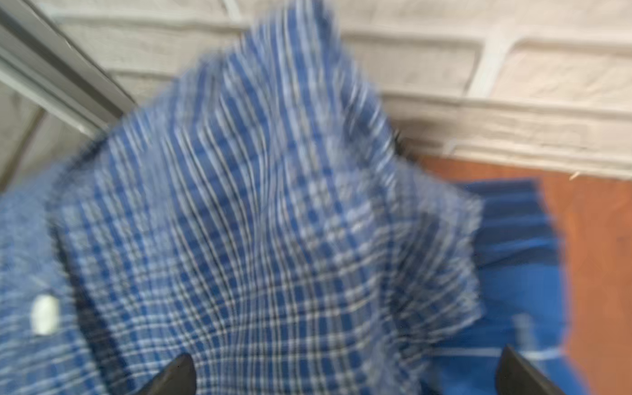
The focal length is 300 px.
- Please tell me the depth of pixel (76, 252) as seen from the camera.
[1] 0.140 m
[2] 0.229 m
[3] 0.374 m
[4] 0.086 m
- 1
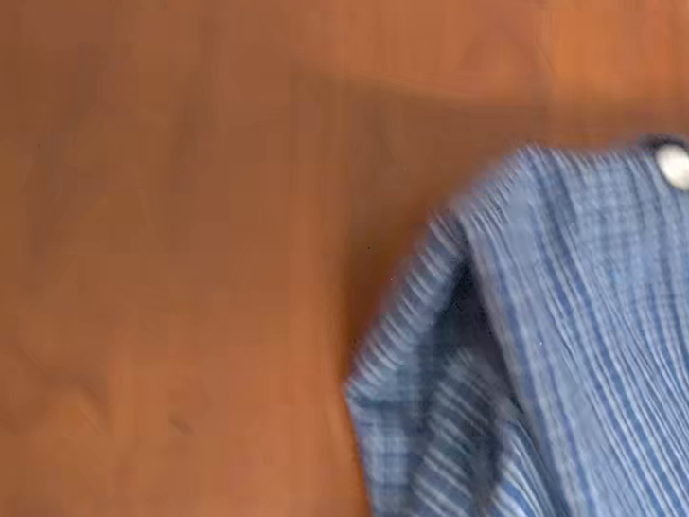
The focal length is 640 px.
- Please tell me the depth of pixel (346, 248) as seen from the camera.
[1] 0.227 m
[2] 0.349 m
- 1
